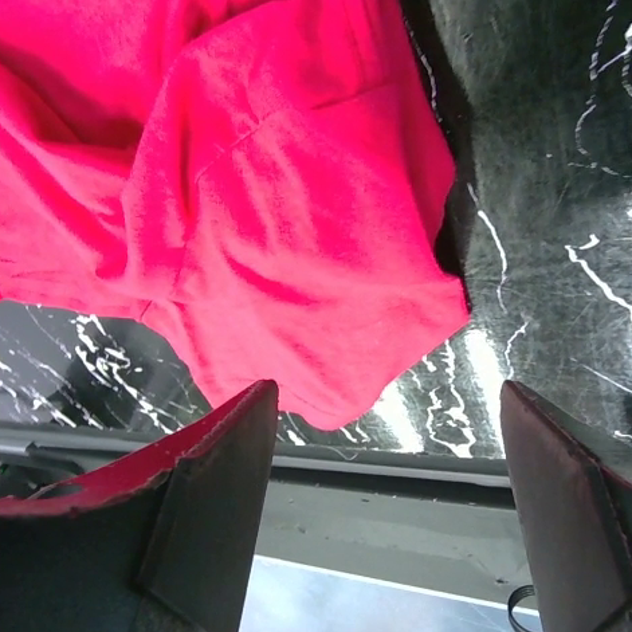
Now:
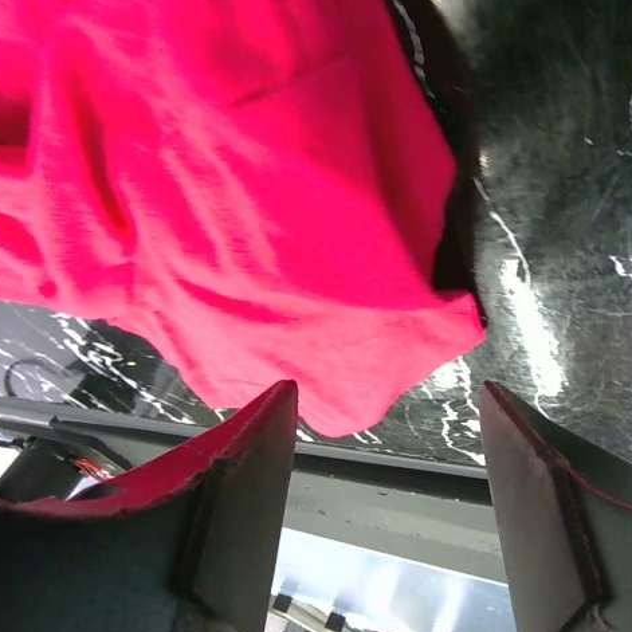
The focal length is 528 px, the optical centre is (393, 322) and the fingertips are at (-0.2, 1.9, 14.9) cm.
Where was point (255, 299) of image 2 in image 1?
[286, 281]
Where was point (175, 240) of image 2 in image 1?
[233, 224]
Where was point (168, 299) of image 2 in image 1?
[205, 287]
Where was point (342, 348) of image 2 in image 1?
[350, 332]
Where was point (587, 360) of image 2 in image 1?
[549, 339]
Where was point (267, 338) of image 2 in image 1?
[290, 320]
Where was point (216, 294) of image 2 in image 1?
[256, 274]
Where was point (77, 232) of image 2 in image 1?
[158, 211]
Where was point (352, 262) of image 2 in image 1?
[378, 237]
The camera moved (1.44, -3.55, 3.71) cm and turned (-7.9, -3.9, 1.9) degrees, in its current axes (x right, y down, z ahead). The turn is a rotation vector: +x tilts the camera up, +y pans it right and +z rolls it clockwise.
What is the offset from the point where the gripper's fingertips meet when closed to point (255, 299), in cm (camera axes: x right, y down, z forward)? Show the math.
In image 1: (286, 281)
Lens distortion: small
Corrected for the turn = (286, 281) rotated by (7.9, 3.9, -1.9) degrees = (319, 210)
Parallax in y = 210 − 299 = -89 px
Pixels from centre = 210 − 322 = -112 px
Depth = (focal length × move down − pixels from centre × move ahead) ÷ parallax = (528 × (-3.55) − (-112) × 3.71) ÷ (-89) = (-1874.4 − (-415.52)) ÷ (-89) = -1458.88 ÷ (-89) = 16.4 cm
Right of the camera = (x − centre x) × depth ÷ focal length = (255 − 393) × 16.4 ÷ 528 = -4.3 cm
Down from the camera = (y − centre y) × depth ÷ focal length = (299 − 322) × 16.4 ÷ 528 = -0.7 cm
From the fingertips = (right, down, depth) − fingertips = (-4.3, -0.7, 16.4) − (-0.2, 1.9, 14.9) = (-4.1, -2.6, 1.5) cm
Between the fingers? no
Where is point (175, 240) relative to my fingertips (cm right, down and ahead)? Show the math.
In image 1: (233, 224)
Lens distortion: small
Corrected for the turn = (233, 224) rotated by (7.9, 3.9, -1.9) degrees = (262, 154)
Parallax in x = 262 − 175 = 87 px
Pixels from centre = 262 − 393 = -131 px
Depth = (focal length × move right − pixels from centre × move ahead) ÷ parallax = (528 × 1.44 − (-131) × 3.71) ÷ 87 = (760.32 − (-486.01)) ÷ 87 = 1246.33 ÷ 87 = 14.3 cm
Right of the camera = (x − centre x) × depth ÷ focal length = (175 − 393) × 14.3 ÷ 528 = -5.9 cm
Down from the camera = (y − centre y) × depth ÷ focal length = (240 − 322) × 14.3 ÷ 528 = -2.2 cm
From the fingertips = (right, down, depth) − fingertips = (-5.9, -2.2, 14.3) − (-0.2, 1.9, 14.9) = (-5.7, -4.1, -0.6) cm
Between the fingers? no
